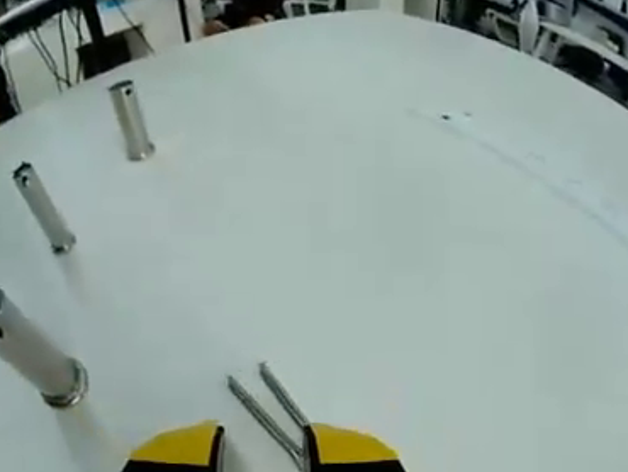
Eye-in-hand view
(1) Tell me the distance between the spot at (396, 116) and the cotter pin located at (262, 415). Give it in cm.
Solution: Roughly 28.3 cm.
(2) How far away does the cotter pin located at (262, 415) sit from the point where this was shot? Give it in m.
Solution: Roughly 0.128 m.
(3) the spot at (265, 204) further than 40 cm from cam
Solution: No.
